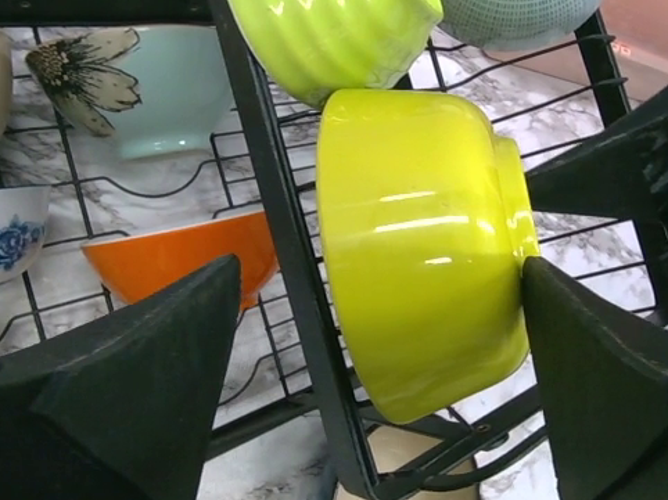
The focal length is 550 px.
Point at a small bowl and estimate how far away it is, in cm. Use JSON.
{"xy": [142, 86], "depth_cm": 28.1}
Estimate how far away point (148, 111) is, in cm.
29.0
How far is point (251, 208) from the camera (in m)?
0.412
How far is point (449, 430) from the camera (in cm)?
20.3
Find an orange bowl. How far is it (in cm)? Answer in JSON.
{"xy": [136, 266], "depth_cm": 26.8}
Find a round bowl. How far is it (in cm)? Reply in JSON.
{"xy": [424, 211], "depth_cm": 14.1}
